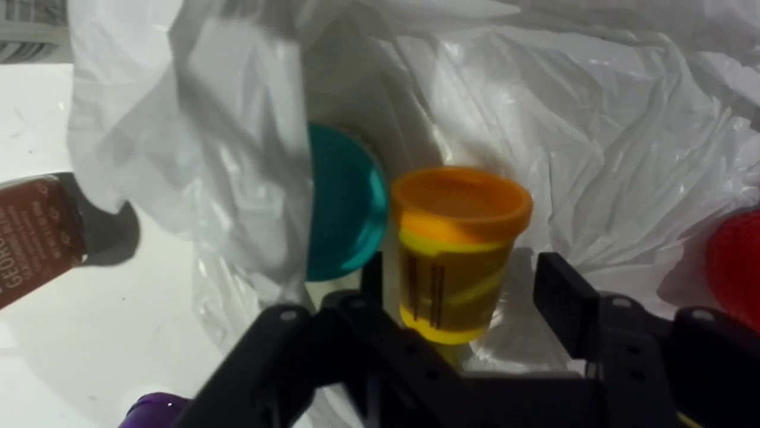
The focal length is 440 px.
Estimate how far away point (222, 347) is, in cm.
22.2
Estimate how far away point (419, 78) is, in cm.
16.4
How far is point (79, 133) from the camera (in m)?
0.127
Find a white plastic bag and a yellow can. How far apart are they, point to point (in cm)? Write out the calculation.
White plastic bag: at (599, 137), depth ~ 16.5 cm
Yellow can: at (452, 279), depth ~ 14.7 cm
Gap across the image ~ 7.8 cm
Depth gap = 16.5 - 14.7 = 1.8 cm
Straight-line distance = sqrt(gap across the image**2 + depth gap**2) = sqrt(7.8**2 + 1.8**2) = 8.0 cm
